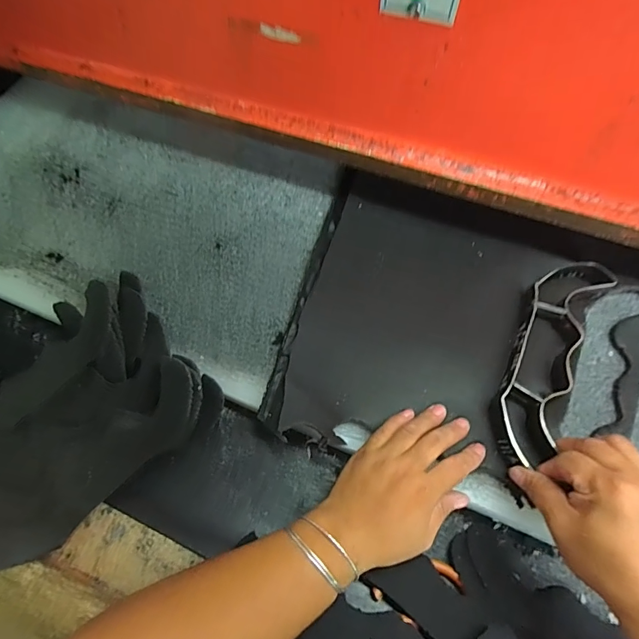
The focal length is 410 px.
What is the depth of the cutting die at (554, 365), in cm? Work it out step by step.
Edges: (583, 262), (508, 463)
Real span ≈ 21.1 cm
Apparent span = √((583 − 508)² + (463 − 262)²) = 215 px
Depth = focal length × real span ÷ apparent span = 410 × 21.1 ÷ 215 = 40.2 cm
